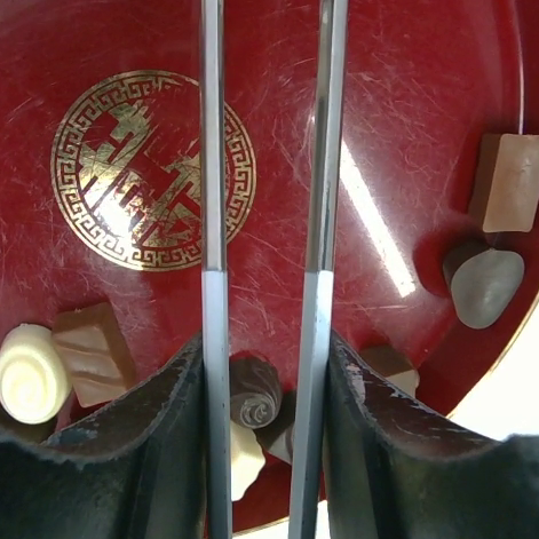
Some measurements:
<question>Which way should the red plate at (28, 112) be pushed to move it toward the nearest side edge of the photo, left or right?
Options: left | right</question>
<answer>left</answer>
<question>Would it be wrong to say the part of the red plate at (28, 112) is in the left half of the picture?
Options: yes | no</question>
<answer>no</answer>
